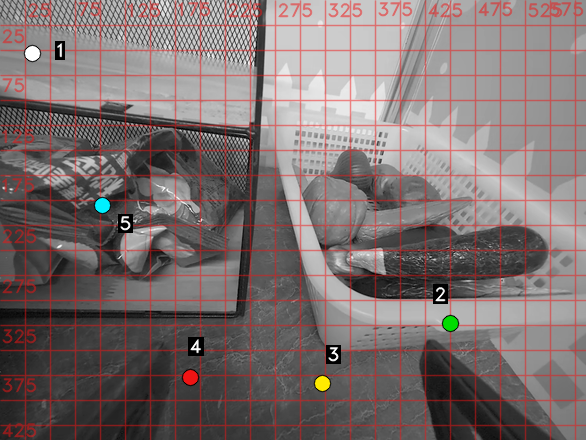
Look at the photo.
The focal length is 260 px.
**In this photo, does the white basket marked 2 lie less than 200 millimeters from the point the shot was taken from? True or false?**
True.

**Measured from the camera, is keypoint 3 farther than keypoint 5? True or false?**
True.

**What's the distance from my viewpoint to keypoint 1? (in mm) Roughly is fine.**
Approximately 152 millimeters.

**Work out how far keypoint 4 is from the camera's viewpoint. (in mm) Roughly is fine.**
Approximately 188 millimeters.

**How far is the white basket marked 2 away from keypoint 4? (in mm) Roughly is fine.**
Approximately 174 millimeters.

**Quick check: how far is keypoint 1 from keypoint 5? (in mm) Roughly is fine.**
Approximately 92 millimeters.

